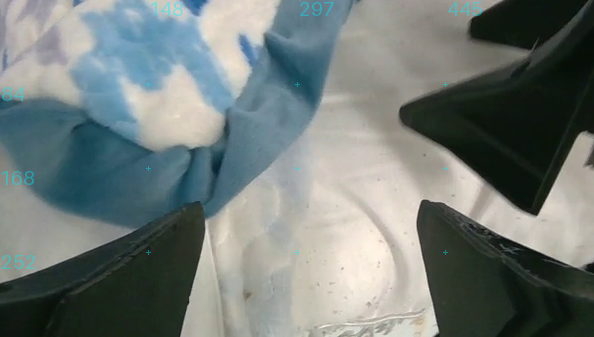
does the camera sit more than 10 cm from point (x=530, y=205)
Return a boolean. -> True
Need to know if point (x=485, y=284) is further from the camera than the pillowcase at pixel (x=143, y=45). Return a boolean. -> False
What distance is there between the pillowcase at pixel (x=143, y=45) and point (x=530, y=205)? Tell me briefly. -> roughly 17.8 cm
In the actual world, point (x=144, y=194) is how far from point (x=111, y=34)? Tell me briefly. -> Straight line: 6.9 cm.
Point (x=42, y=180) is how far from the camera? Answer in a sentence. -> It's roughly 16.3 cm from the lens.
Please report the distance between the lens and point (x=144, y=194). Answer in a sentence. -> The camera is 17.0 cm from point (x=144, y=194).
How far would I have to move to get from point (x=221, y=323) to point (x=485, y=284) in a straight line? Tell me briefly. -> Straight line: 13.7 cm.
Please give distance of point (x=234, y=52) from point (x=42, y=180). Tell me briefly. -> Looks like 9.1 cm.
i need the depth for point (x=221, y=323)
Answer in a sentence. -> The depth is 19.6 cm.
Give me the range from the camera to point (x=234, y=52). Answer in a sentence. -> That's 18.5 cm.
